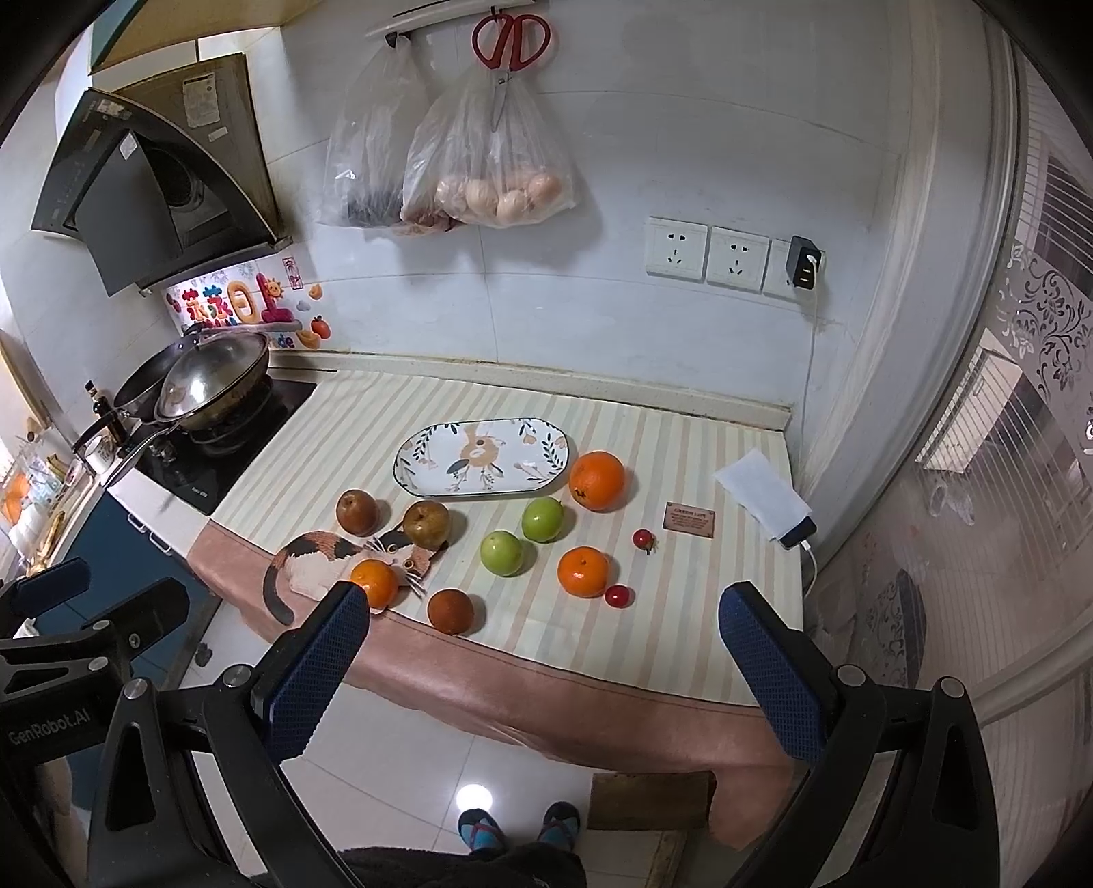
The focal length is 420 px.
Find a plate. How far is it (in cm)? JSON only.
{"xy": [483, 458], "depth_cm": 67.6}
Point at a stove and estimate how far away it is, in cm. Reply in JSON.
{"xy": [199, 466], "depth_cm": 71.9}
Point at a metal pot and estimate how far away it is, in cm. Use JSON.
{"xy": [210, 380], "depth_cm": 64.8}
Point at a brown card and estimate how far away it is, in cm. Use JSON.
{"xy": [688, 519], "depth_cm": 57.8}
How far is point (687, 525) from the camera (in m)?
0.572
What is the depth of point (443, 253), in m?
0.647
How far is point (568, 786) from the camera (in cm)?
91.6
